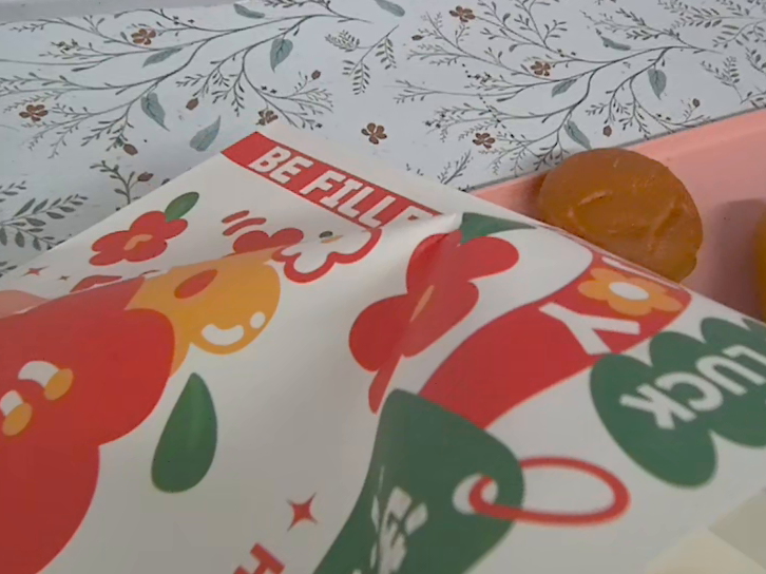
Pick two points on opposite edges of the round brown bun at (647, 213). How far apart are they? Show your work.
Actual size: about 9.3 cm
Opposite edges: (552, 169), (704, 239)
Size in pixels = sqrt((704 - 552)^2 + (239 - 169)^2) = 167 px
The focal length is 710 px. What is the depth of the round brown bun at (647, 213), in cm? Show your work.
Distance from the camera = focal length * actual size / size in pixels = 710 * 9.3 / 167 = 39.5 cm
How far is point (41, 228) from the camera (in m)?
0.396
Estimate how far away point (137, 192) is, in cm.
41.7
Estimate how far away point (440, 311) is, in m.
0.140
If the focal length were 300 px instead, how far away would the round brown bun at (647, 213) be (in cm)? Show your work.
Distance from the camera = focal length * actual size / size in pixels = 300 * 9.3 / 167 = 16.7 cm
